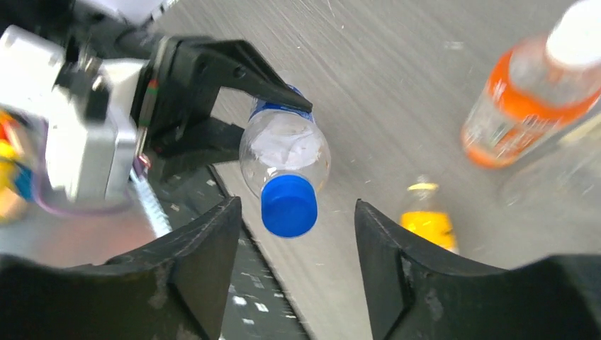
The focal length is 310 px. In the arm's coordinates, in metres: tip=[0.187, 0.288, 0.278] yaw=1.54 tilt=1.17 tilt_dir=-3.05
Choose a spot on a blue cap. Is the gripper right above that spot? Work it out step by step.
Blue cap: pixel (288, 205)
Spot straight below the gripper: (300, 207)
Offset right in the image ≈ -0.006 m
Offset up in the image ≈ 0.002 m
Image right, in the arm's axes = (cos(yaw), sin(yaw)) = (cos(1.54), sin(1.54)) = (0.031, 1.000)
Image up, in the arm's axes = (-sin(yaw), cos(yaw)) = (-1.000, 0.031)
Move = offset right × image right + offset up × image up = -0.006 × (0.031, 1.000) + 0.002 × (-1.000, 0.031) = (-0.002, -0.006) m
New position = tip + move = (0.187, 0.288) + (-0.002, -0.006) = (0.185, 0.282) m
Distance to move = √((-0.002)² + (-0.006)²) = 0.006 m
Lined up (within 0.02 m)? 0.006 < 0.02, so yes
